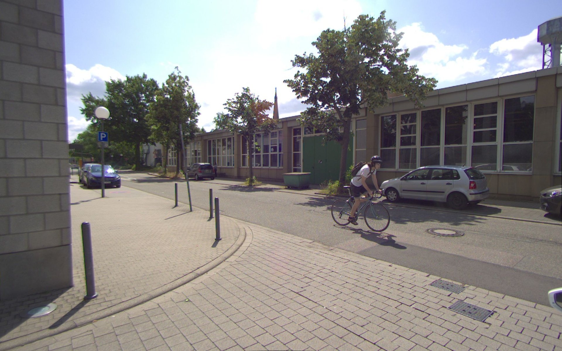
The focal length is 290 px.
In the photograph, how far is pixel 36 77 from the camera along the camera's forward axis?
126 inches

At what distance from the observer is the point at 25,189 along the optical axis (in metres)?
3.20

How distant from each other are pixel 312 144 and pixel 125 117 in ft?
144

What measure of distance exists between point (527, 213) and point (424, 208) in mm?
2791

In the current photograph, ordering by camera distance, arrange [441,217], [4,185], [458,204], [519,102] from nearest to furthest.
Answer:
[4,185]
[441,217]
[458,204]
[519,102]

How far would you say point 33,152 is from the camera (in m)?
3.23

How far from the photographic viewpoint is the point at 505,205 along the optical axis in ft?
32.9

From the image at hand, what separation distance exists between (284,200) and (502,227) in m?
7.16

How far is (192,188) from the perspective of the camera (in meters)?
16.9

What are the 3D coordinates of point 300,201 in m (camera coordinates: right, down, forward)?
(0.68, 0.92, 11.39)

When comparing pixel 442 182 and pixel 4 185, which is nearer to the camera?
pixel 4 185

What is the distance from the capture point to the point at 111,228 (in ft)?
21.2

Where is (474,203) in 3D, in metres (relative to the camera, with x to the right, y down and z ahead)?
(7.00, 0.90, 10.54)

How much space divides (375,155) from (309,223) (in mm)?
10786

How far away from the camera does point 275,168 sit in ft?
79.8

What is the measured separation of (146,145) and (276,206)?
79.4 metres

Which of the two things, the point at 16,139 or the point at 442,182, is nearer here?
the point at 16,139

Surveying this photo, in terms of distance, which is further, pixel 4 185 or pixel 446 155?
pixel 446 155

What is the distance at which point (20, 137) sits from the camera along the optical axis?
3.15 m

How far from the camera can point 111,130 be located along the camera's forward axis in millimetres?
52499

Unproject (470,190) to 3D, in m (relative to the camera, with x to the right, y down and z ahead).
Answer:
(6.34, 0.42, 9.73)

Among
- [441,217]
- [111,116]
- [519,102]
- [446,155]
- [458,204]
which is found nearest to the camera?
[441,217]

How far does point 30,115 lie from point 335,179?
5891mm
